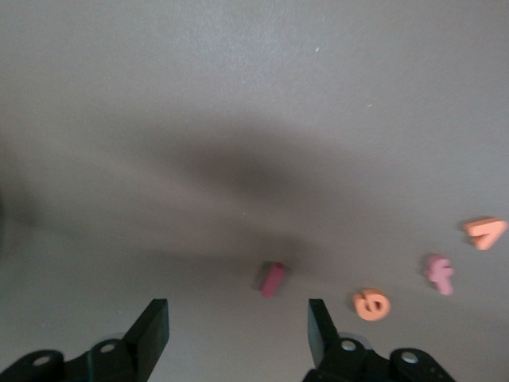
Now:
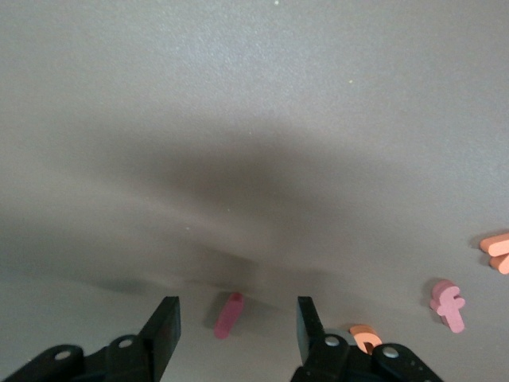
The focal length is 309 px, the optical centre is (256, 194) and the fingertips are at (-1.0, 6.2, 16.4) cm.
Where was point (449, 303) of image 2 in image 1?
[440, 272]
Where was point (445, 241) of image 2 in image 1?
[437, 224]
